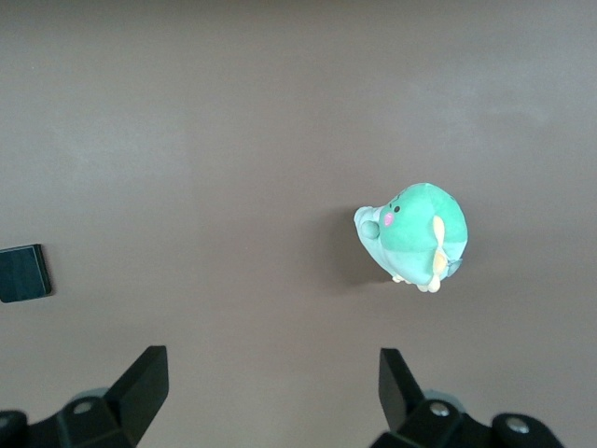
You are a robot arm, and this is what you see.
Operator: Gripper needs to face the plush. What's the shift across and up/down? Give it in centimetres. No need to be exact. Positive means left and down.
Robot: [-14, -2]
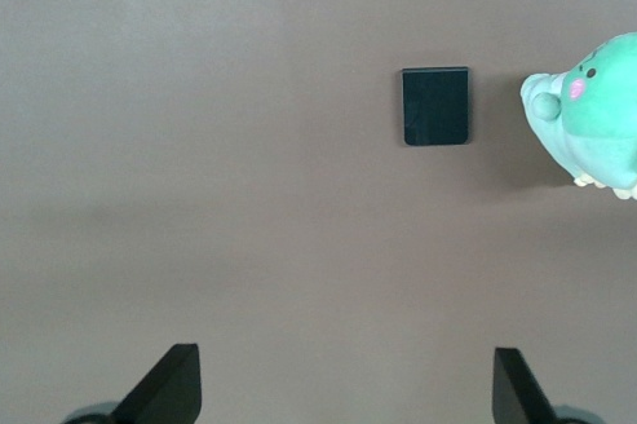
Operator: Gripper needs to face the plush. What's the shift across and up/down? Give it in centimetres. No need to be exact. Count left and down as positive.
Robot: [-19, -8]
